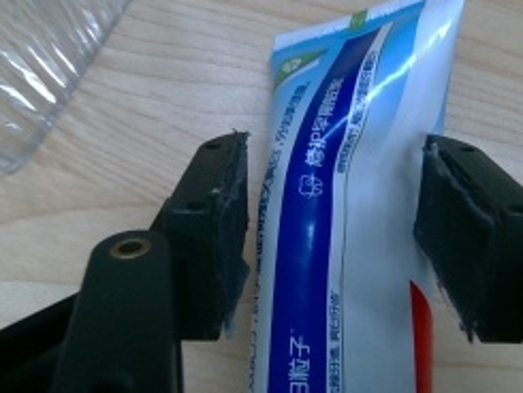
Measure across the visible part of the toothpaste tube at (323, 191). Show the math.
Real span: about 3.1 cm
Edge pixels: (263, 186), (414, 199)
Span in the image = sqrt((414 - 263)^2 + (199 - 186)^2) = 152 px
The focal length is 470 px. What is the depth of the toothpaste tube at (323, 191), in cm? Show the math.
Distance from the camera = focal length * real span / span in the image = 470 * 3.1 / 152 = 9.6 cm
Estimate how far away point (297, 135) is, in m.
0.10
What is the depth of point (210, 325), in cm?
7.8
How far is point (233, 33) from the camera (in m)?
0.14
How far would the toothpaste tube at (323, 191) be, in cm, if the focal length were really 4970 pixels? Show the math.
Distance from the camera = focal length * real span / span in the image = 4970 * 3.1 / 152 = 101.4 cm
